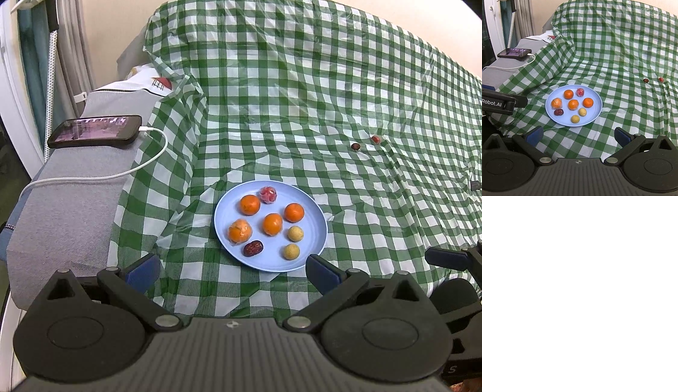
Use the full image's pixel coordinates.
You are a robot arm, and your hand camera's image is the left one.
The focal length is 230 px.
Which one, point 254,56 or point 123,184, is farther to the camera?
point 254,56

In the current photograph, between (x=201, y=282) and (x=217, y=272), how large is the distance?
30 millimetres

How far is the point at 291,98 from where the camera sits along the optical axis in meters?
0.621

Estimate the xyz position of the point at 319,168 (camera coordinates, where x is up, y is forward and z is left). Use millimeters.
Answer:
(82, 528, -215)

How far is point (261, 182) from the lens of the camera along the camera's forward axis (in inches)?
17.65

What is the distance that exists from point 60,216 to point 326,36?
0.789 metres

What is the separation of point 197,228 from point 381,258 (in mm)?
351

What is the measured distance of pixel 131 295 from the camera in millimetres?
71

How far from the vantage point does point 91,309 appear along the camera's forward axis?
0.056m

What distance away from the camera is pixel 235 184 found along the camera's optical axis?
468 millimetres

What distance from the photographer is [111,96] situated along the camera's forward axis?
0.386 m

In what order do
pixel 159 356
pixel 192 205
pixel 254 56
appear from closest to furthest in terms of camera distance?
pixel 159 356 < pixel 192 205 < pixel 254 56

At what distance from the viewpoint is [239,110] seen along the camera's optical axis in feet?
2.086

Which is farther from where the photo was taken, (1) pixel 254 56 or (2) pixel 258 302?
(1) pixel 254 56

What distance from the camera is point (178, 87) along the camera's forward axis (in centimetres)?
41.9

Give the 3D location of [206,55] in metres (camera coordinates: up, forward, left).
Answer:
(0.423, 0.551, 0.078)

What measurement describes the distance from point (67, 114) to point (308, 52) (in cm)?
87.3
